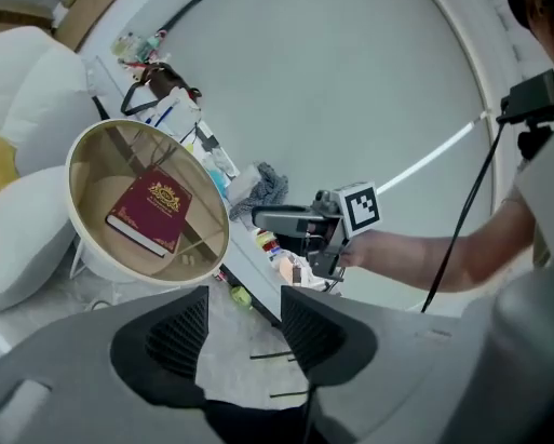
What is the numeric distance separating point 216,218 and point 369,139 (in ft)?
3.238

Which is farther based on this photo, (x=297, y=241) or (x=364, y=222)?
(x=297, y=241)

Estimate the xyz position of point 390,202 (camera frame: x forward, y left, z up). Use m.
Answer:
(1.042, -0.795, 0.123)

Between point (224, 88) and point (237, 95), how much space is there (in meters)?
0.096

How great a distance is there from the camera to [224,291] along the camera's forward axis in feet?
3.383

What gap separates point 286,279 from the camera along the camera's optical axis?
1103mm

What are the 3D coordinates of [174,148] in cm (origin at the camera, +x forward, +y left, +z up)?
(63.7, 48.4, 35.0)

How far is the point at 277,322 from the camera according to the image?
133.1 cm

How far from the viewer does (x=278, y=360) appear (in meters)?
1.030

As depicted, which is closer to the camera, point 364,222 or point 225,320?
point 364,222

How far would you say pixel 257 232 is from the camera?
3.324 ft

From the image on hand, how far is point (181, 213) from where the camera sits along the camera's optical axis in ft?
1.299

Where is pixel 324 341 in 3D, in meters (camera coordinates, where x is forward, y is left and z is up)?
(0.073, -0.025, -0.061)

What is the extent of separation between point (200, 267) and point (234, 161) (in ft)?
2.304

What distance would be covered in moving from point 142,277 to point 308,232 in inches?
13.48

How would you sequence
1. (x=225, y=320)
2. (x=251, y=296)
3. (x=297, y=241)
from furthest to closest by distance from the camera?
(x=251, y=296)
(x=225, y=320)
(x=297, y=241)

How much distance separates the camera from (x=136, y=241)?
0.275 meters

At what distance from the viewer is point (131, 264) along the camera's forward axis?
0.263m

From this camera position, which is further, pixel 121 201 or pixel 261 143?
pixel 261 143

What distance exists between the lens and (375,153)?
903 mm

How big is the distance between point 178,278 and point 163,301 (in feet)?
1.165

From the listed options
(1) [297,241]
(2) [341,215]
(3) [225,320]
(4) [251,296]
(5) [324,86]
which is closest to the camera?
(2) [341,215]

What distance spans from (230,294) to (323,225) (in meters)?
1.050
